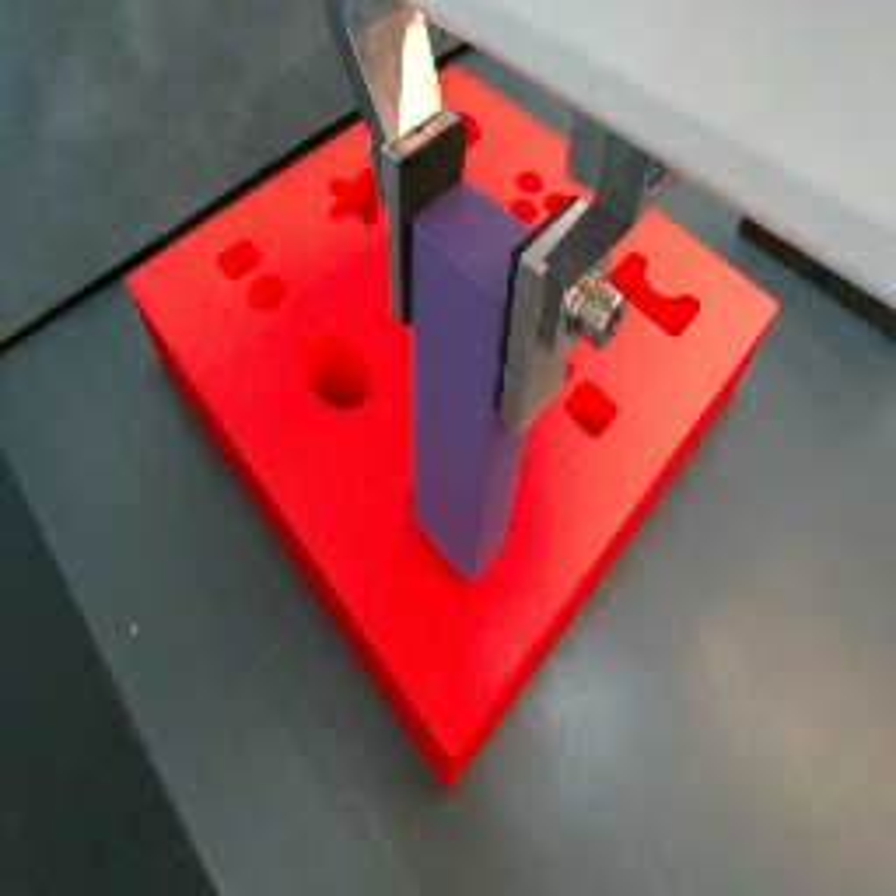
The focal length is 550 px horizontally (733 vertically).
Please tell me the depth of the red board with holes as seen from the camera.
Roughly 25.4 cm.
